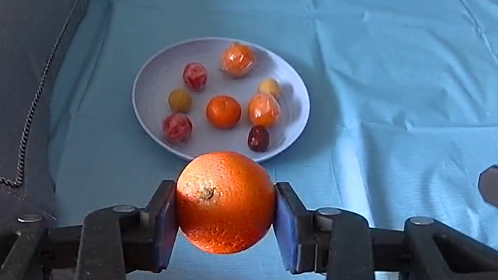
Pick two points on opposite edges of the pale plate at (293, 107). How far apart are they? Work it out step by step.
Actual size ~ 20.1 cm
Opposite edges: (131, 95), (310, 103)
Apparent size = sqrt((310 - 131)**2 + (103 - 95)**2) = 179 px
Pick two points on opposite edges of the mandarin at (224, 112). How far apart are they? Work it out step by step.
Actual size ~ 3.9 cm
Opposite edges: (206, 106), (240, 118)
Apparent size = sqrt((240 - 206)**2 + (118 - 106)**2) = 36 px
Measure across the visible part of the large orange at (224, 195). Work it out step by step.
Actual size ~ 3.5 cm
Opposite edges: (222, 152), (229, 253)
Apparent size = sqrt((229 - 222)**2 + (253 - 152)**2) = 101 px
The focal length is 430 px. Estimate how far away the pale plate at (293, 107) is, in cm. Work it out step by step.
Distance from the camera = focal length * actual size / apparent size = 430 * 20.1 / 179 = 48.3 cm
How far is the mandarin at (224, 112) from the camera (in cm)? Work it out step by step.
Distance from the camera = focal length * actual size / apparent size = 430 * 3.9 / 36 = 46.6 cm
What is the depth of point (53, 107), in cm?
46.2
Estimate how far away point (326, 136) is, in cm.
47.7
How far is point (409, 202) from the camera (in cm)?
41.5
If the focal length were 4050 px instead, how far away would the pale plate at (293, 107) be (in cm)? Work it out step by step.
Distance from the camera = focal length * actual size / apparent size = 4050 * 20.1 / 179 = 454.8 cm
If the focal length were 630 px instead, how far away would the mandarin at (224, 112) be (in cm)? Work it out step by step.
Distance from the camera = focal length * actual size / apparent size = 630 * 3.9 / 36 = 68.2 cm
